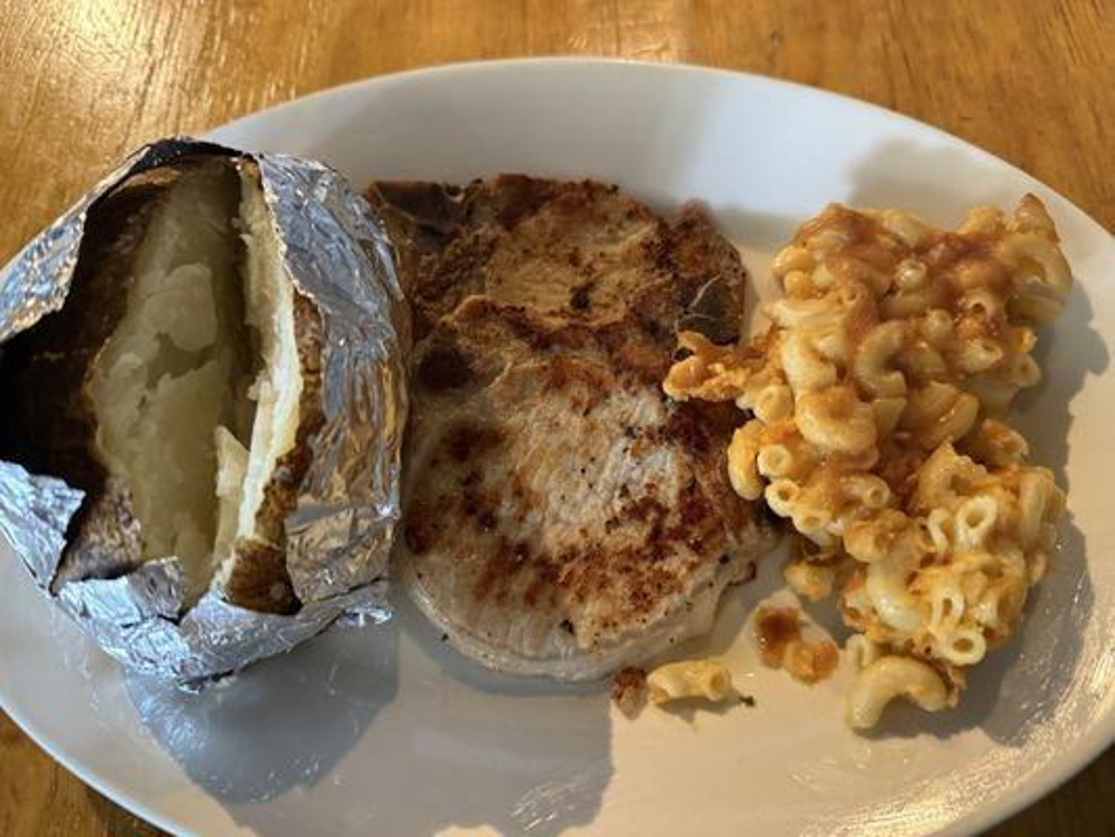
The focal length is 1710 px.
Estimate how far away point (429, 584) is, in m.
0.41
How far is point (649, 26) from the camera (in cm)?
53.0
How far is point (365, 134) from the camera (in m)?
0.47
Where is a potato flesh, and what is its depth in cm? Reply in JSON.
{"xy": [178, 373], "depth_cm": 38.8}
